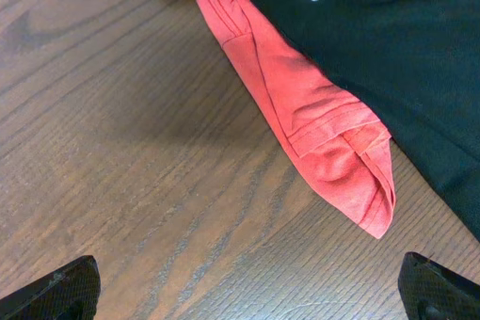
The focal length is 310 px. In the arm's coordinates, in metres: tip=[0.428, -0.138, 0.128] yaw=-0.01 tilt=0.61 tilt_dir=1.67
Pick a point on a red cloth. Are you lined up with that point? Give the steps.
Red cloth: at (326, 122)
Going straight down, the gripper lands at: (260, 246)
Offset right in the image ~ 0.047 m
Offset up in the image ~ 0.086 m
Image right, in the arm's axes = (cos(yaw), sin(yaw)) = (cos(-0.01), sin(-0.01)) = (1.000, -0.010)
Image up, in the arm's axes = (-sin(yaw), cos(yaw)) = (0.010, 1.000)
Move = offset right * image right + offset up * image up = 0.047 * (1.000, -0.010) + 0.086 * (0.010, 1.000) = (0.048, 0.086) m
Target = tip + move = (0.428, -0.138) + (0.048, 0.086) = (0.476, -0.052) m
Length of the move = sqrt(0.048**2 + 0.086**2) = 0.098 m
Lined up (within 0.02 m)? 0.098 >= 0.02, so no
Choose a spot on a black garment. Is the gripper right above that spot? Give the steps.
Black garment: at (438, 76)
Going straight down, the gripper lands at: (260, 246)
Offset right in the image ~ 0.132 m
Offset up in the image ~ 0.124 m
Image right, in the arm's axes = (cos(yaw), sin(yaw)) = (cos(-0.01), sin(-0.01)) = (1.000, -0.010)
Image up, in the arm's axes = (-sin(yaw), cos(yaw)) = (0.010, 1.000)
Move = offset right * image right + offset up * image up = 0.132 * (1.000, -0.010) + 0.124 * (0.010, 1.000) = (0.133, 0.123) m
Target = tip + move = (0.428, -0.138) + (0.133, 0.123) = (0.561, -0.015) m
Length of the move = sqrt(0.133**2 + 0.123**2) = 0.181 m
Lined up (within 0.02 m)? 0.181 >= 0.02, so no
